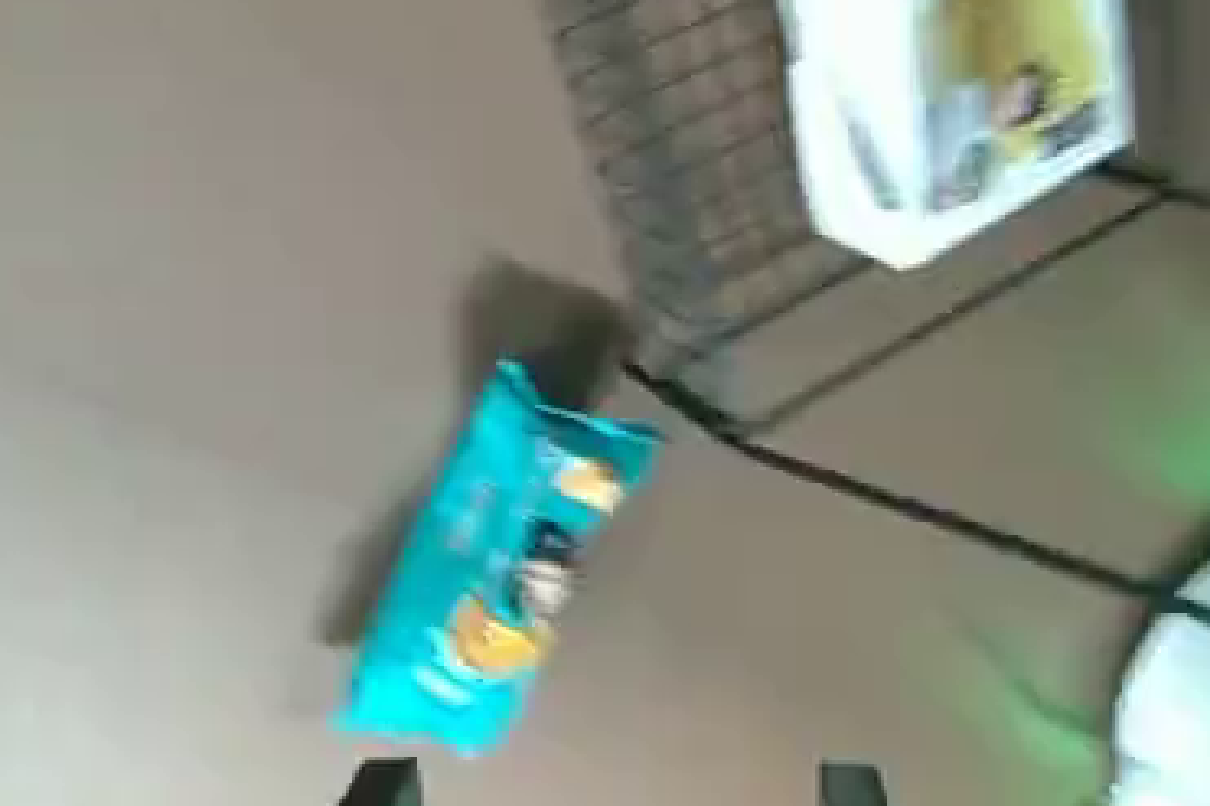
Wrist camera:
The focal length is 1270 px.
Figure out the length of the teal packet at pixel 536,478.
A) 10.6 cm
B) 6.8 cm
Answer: A)
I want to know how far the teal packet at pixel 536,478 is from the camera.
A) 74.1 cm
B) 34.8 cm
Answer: B)
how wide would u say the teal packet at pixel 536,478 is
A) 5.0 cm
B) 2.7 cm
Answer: A)
